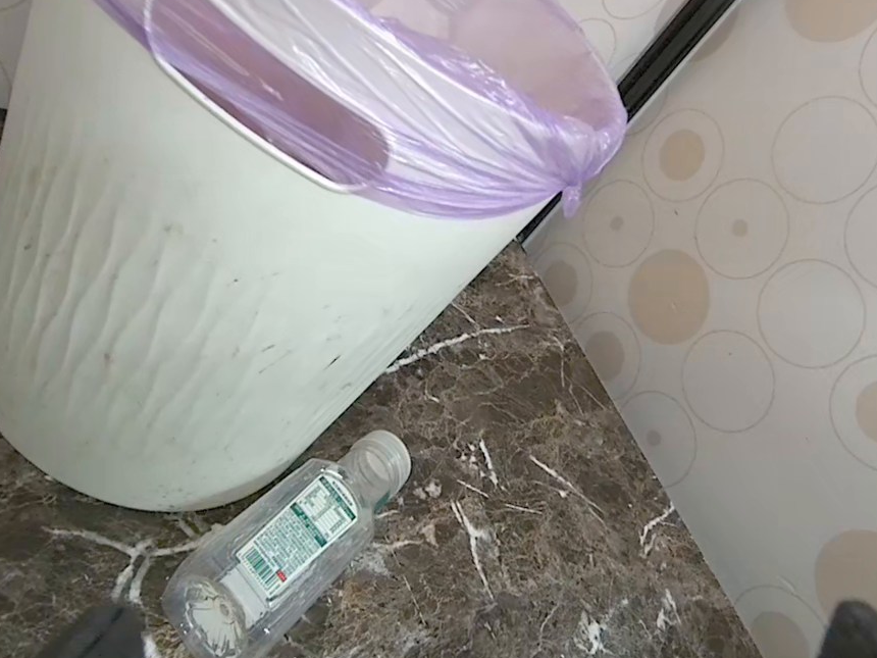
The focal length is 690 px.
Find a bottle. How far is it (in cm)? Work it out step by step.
Position in the image: (263, 568)
Opposite edges: (251, 506), (333, 583)
Apparent span = sqrt((333 - 251)**2 + (583 - 506)**2) = 112 px
Physical span ~ 5.6 cm
Depth = focal length * physical span / apparent span = 690 * 5.6 / 112 = 34.5 cm
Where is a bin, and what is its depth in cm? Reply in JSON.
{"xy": [304, 113], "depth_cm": 22.5}
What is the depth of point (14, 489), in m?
0.345
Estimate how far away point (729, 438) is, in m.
0.748
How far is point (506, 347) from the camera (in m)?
0.700
